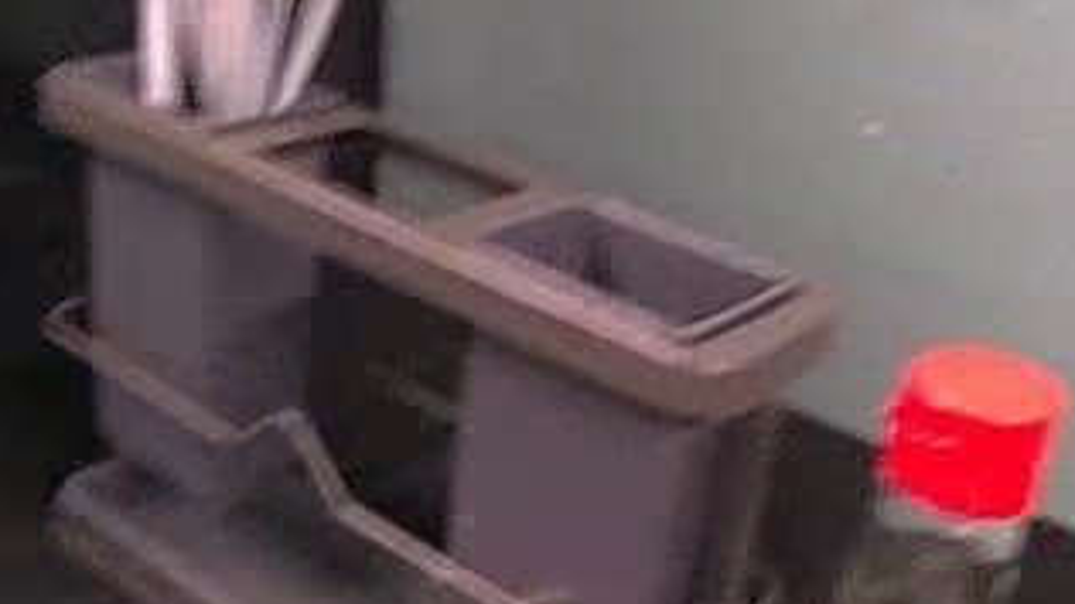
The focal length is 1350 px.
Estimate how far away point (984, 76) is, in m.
0.809
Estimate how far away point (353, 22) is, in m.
1.053
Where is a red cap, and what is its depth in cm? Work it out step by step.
Position in the image: (974, 418)
Edges: (888, 407), (1049, 452)
Span in the image = √((1049 - 888)² + (452 - 407)²) = 167 px
Actual span ≈ 3.0 cm
Distance from the camera = focal length · actual span / span in the image = 1350 · 3.0 / 167 = 24.3 cm
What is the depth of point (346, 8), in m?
1.044
